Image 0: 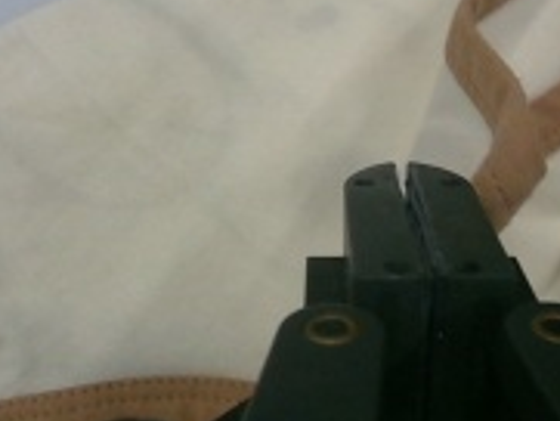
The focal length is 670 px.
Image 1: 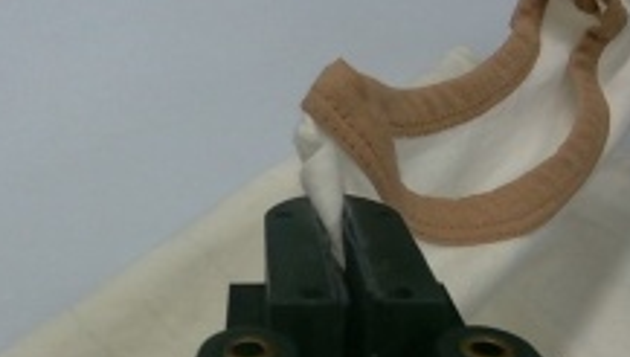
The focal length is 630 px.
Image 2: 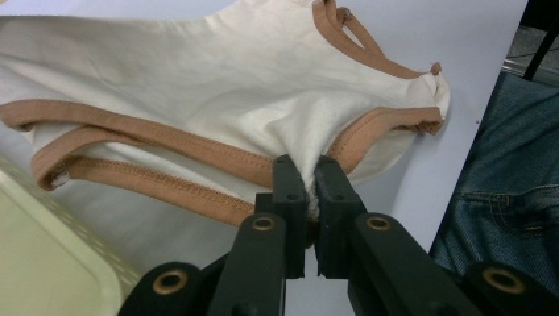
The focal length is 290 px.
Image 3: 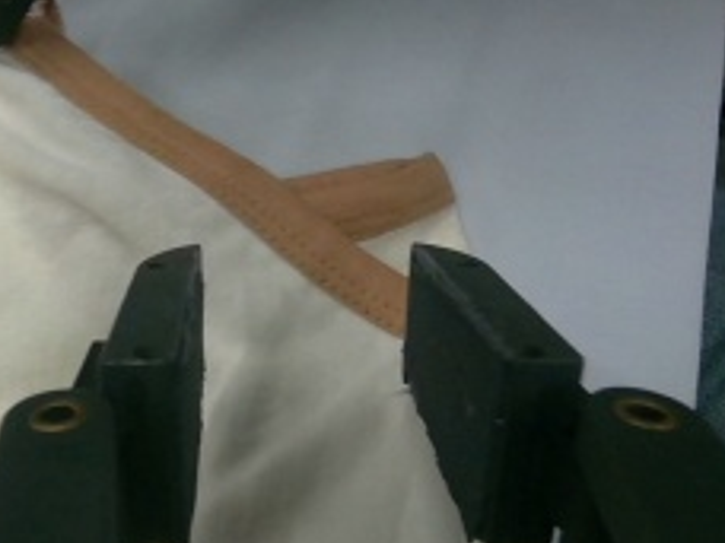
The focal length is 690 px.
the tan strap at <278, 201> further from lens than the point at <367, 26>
no
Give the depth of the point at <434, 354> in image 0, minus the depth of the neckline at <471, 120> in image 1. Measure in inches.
-4.3 inches
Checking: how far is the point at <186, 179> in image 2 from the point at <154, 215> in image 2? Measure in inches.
about 3.2 inches
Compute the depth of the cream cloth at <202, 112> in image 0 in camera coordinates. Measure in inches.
about 6.8 inches
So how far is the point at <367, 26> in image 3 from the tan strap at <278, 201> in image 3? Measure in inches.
about 3.1 inches
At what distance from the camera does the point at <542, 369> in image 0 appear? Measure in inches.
about 2.5 inches
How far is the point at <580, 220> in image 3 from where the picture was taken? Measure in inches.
about 6.6 inches
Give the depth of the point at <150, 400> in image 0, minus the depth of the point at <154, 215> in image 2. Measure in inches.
-2.8 inches
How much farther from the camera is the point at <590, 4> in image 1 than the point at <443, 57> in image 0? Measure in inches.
1.1 inches
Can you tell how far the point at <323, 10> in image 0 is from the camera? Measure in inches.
about 7.2 inches
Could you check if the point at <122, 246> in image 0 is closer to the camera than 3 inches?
no
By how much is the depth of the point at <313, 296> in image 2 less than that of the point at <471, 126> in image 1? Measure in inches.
1.1 inches
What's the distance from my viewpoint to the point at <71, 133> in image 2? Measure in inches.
about 5.1 inches
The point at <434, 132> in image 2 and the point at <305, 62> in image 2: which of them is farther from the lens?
the point at <305, 62> in image 2
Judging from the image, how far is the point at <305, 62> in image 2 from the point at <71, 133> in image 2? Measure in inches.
about 6.7 inches
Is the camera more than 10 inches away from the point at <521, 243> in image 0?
no
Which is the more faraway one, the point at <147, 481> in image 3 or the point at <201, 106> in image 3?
the point at <201, 106> in image 3
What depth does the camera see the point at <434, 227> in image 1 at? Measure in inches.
about 6.7 inches
